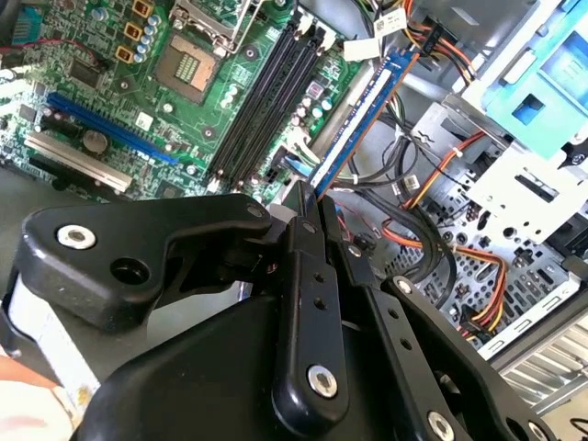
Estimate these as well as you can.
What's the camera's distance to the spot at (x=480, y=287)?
27.9 centimetres

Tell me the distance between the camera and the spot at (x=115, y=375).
5.6 centimetres

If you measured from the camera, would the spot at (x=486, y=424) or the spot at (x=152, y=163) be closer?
the spot at (x=486, y=424)

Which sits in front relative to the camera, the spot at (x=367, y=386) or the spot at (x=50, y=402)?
the spot at (x=367, y=386)

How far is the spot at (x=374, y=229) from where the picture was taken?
37.0 centimetres

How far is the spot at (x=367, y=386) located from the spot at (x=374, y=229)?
30.4 centimetres

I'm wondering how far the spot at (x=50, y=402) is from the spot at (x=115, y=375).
88.6 centimetres

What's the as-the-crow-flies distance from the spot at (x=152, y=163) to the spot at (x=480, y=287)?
29.3 centimetres

